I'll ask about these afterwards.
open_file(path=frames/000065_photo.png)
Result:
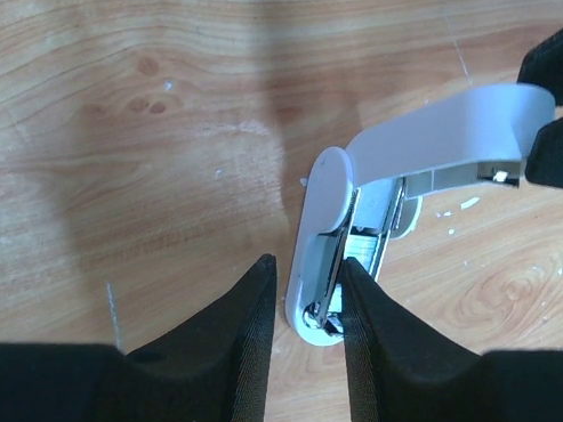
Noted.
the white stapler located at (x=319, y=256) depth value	155 mm
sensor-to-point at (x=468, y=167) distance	115 mm
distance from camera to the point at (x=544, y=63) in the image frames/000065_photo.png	98 mm
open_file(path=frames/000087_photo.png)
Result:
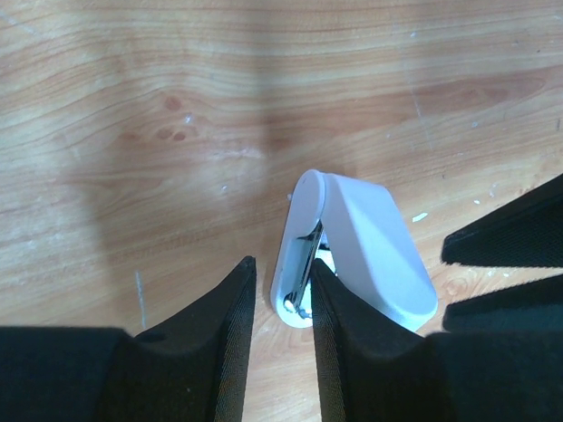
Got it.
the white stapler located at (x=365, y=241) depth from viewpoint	115 mm
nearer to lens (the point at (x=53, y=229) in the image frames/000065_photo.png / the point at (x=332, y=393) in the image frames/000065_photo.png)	The point at (x=53, y=229) in the image frames/000065_photo.png
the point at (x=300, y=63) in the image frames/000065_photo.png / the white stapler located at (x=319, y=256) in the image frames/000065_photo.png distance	60 mm
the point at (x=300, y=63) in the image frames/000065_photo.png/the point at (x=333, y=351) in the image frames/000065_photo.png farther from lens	The point at (x=333, y=351) in the image frames/000065_photo.png
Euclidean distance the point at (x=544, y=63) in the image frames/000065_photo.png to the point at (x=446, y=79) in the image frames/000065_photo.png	76 mm
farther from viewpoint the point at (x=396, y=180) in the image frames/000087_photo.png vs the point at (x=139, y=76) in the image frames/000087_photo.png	The point at (x=396, y=180) in the image frames/000087_photo.png
